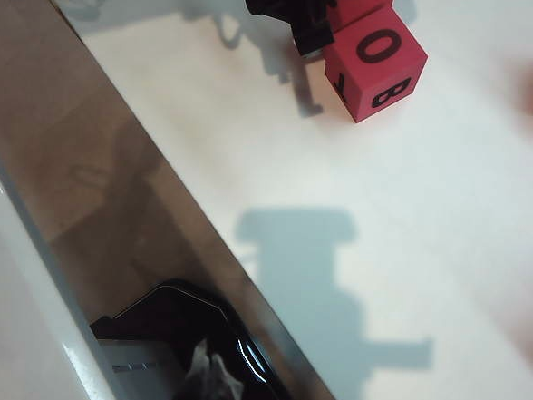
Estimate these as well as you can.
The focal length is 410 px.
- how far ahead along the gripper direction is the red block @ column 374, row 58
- 23.9 centimeters in the pointing direction.
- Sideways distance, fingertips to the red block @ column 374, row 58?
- Looks like 9.2 centimeters to the right.
